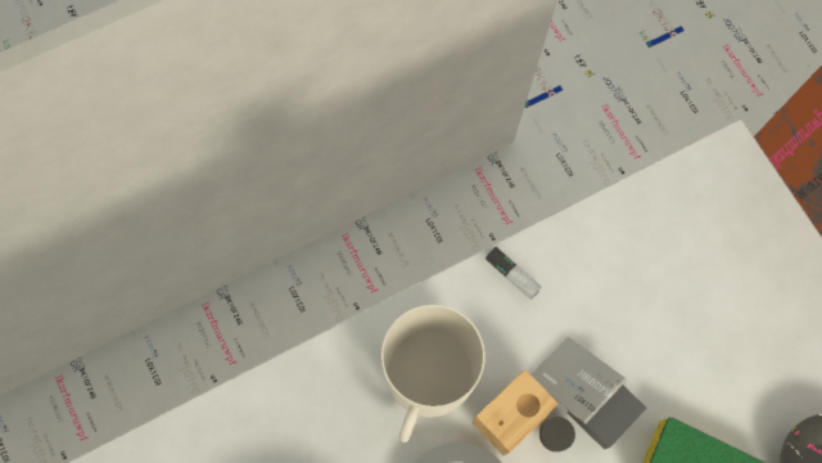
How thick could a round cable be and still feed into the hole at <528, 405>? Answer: approx. 2.3 cm
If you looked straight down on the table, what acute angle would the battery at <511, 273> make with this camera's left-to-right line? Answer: approx. 43 degrees
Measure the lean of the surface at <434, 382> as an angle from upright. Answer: approx. 90 degrees
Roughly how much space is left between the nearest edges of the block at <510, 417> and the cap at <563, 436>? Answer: approx. 0.5 cm
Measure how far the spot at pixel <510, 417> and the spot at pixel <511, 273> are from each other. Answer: approx. 16.1 cm
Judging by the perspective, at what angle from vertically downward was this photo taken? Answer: approx. 17 degrees
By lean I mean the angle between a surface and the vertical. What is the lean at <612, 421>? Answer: approx. 90 degrees
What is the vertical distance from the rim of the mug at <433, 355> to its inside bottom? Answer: approx. 11.0 cm
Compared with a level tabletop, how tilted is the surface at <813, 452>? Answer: approx. 2 degrees
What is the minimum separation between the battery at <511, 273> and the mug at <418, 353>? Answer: approx. 8.4 cm
